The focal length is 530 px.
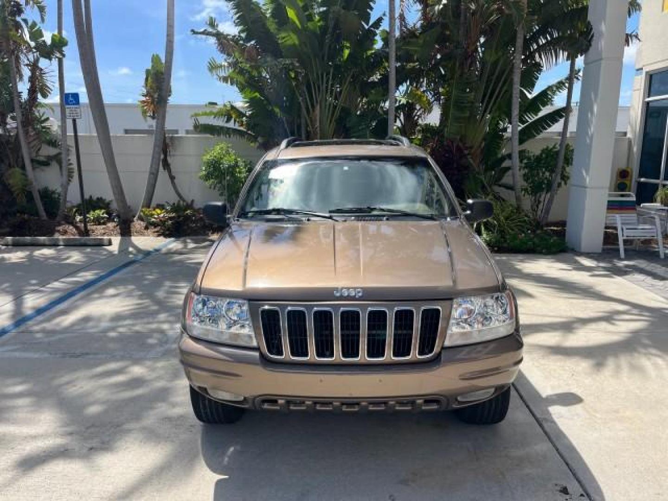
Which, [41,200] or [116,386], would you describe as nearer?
[116,386]

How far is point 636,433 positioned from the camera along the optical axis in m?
3.45

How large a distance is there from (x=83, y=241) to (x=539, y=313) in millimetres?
7960

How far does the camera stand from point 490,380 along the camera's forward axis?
2.90 metres

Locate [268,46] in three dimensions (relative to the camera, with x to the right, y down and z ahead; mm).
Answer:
(-1343, -4200, 10867)

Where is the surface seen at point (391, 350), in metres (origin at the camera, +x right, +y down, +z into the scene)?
(0.31, 0.53, 2.82)

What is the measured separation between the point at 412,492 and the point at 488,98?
31.6 feet

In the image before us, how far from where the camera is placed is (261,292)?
2.89 meters

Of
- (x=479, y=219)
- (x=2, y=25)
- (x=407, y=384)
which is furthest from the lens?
(x=2, y=25)

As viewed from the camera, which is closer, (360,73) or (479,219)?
(479,219)

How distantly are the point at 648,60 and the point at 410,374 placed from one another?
11.8 meters

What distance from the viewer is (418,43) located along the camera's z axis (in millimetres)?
9891

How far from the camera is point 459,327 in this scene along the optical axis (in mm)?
2883

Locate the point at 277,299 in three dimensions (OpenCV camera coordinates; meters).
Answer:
(-0.31, 0.27, 2.85)

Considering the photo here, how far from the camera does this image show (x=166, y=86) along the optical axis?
10883mm

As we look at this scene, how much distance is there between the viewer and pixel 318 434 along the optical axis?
345cm

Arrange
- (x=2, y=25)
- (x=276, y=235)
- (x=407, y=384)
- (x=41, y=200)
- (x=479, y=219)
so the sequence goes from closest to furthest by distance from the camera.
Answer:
(x=407, y=384)
(x=276, y=235)
(x=479, y=219)
(x=2, y=25)
(x=41, y=200)

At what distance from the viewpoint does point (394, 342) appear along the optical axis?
283cm

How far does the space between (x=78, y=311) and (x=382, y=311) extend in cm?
445

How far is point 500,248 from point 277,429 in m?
6.49

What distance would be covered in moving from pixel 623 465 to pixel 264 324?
227 cm

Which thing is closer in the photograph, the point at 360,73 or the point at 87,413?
the point at 87,413

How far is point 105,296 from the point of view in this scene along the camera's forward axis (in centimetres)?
654
